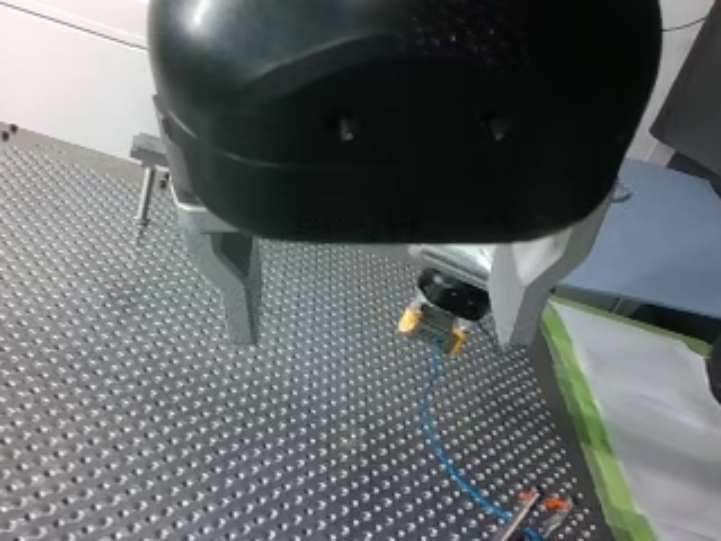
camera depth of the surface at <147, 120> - 140 cm
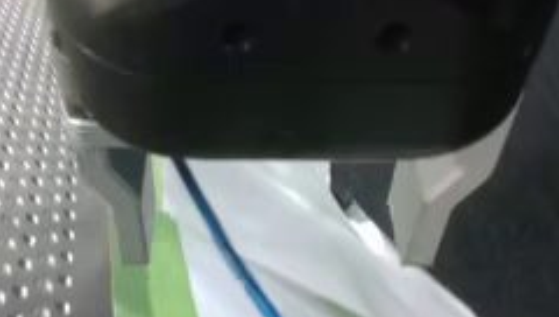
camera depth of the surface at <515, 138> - 73 cm
